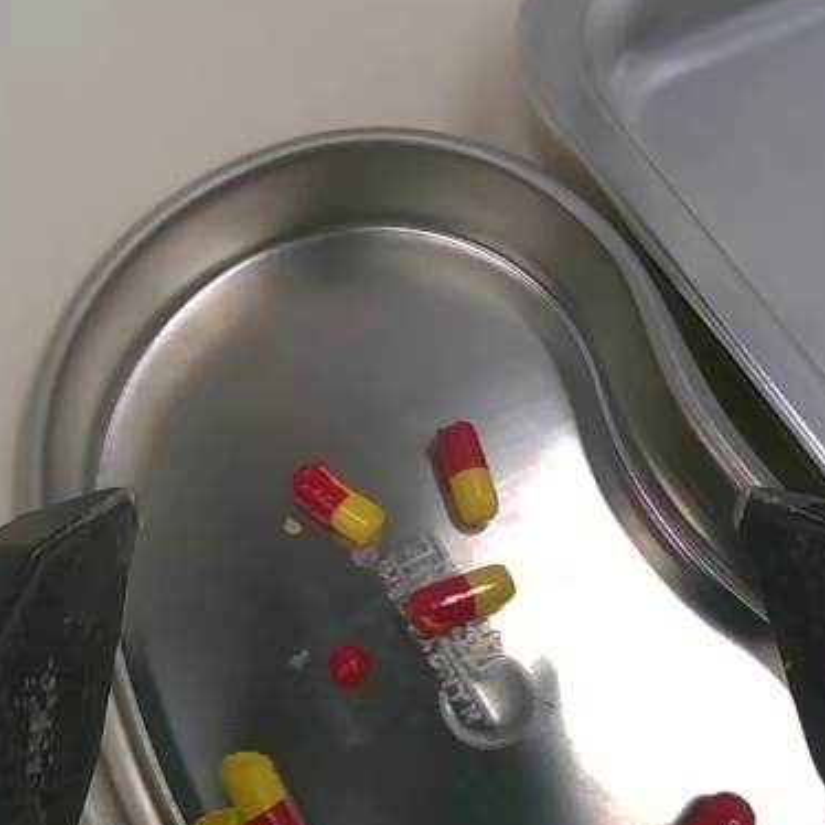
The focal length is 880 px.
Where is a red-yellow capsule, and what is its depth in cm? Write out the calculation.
Location: (444, 605)
Edge pixels: (409, 619), (509, 580)
Span in the image = sqrt((509 - 409)^2 + (619 - 580)^2) = 107 px
Physical span ≈ 1.8 cm
Distance = focal length * physical span / span in the image = 880 * 1.8 / 107 = 14.8 cm
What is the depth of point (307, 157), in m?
0.160
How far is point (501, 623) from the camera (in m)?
0.146
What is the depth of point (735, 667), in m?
0.142
